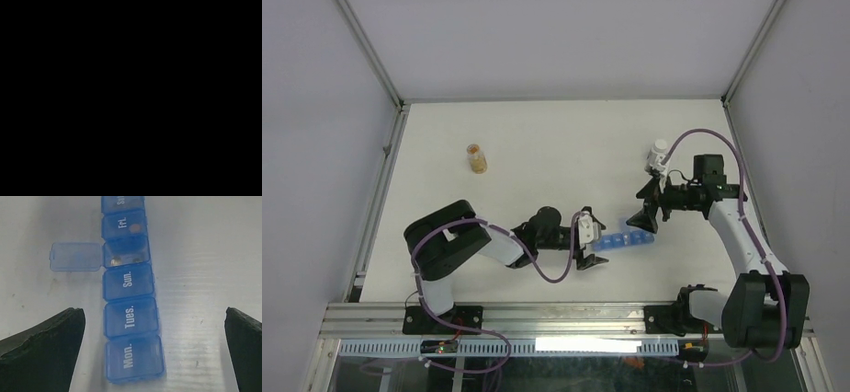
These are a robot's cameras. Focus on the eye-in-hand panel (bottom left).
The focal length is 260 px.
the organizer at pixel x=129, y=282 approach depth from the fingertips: 4.1 cm
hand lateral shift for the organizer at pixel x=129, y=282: left by 1.8 cm
